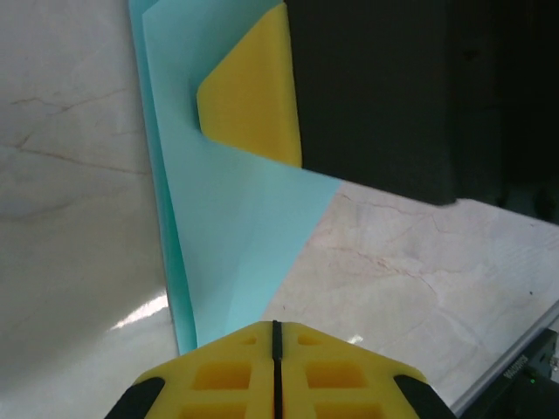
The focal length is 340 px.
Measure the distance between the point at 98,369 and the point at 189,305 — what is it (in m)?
0.032

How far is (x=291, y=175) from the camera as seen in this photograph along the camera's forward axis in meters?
0.133

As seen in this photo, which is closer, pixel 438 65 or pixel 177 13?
pixel 438 65

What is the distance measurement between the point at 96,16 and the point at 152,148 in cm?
3.6

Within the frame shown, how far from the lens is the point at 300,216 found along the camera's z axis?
0.456ft

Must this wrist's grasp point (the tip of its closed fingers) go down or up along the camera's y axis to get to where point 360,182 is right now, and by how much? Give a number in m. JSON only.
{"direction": "up", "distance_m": 0.041}

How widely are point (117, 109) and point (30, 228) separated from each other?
0.038 meters

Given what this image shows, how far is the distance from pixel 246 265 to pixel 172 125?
0.056 metres

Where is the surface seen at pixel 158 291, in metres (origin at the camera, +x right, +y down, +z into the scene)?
(-0.037, 0.026, 0.109)

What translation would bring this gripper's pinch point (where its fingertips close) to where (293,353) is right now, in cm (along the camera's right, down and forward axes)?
(0.3, -0.5, -2.1)

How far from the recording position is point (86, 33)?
0.284 feet

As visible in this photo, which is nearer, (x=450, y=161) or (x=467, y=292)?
(x=450, y=161)

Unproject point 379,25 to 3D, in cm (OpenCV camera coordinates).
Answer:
(2.1, -3.6, 6.7)

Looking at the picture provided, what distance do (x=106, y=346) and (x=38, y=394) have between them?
0.77 inches

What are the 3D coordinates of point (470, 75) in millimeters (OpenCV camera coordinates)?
(40, -28, 69)

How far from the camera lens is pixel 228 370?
7.1cm

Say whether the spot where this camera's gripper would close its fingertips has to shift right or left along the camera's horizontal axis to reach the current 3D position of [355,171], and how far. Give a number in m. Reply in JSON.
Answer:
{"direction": "right", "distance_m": 0.017}

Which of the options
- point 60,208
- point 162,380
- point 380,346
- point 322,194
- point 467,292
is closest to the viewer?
point 162,380

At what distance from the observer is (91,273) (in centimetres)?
9.6

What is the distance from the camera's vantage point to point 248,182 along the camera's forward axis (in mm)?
122

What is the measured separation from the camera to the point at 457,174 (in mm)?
73

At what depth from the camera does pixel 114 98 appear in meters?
0.093

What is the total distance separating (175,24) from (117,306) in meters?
0.085

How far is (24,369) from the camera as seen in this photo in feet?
0.297

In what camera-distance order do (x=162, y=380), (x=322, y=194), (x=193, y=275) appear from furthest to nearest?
(x=322, y=194) → (x=193, y=275) → (x=162, y=380)

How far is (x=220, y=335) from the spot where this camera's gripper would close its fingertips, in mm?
41

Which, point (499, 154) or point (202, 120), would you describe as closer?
point (499, 154)
